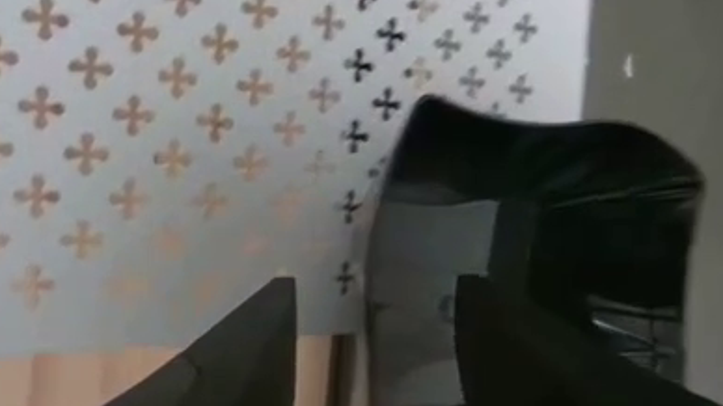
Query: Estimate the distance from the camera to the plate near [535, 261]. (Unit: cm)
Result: 14.2cm
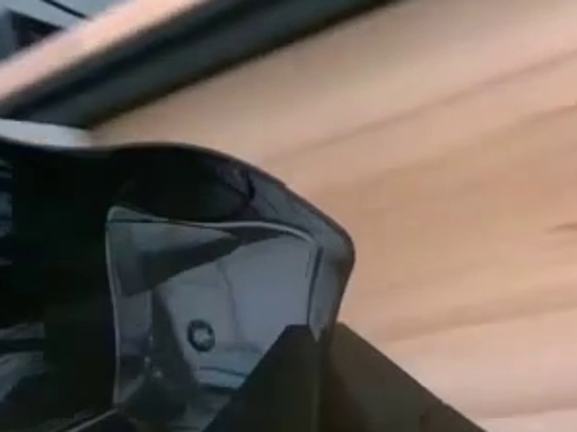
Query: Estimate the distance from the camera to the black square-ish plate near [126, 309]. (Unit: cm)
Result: 12.7cm
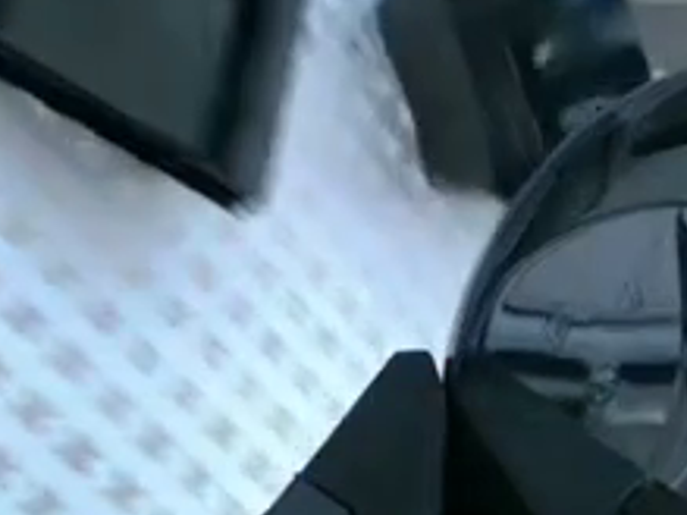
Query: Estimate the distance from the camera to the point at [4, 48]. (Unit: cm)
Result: 16.5cm
